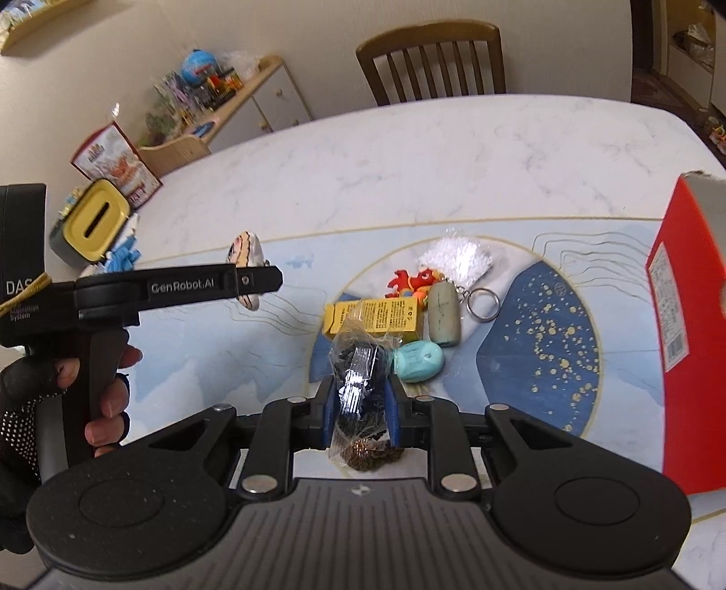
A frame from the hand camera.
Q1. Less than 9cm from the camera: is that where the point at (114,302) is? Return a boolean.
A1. false

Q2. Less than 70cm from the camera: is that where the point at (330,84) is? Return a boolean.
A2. false

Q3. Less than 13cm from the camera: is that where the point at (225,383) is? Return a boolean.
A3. false

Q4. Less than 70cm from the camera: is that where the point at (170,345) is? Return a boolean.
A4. true

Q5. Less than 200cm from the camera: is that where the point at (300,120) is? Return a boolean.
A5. true

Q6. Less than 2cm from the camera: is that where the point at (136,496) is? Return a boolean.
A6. false

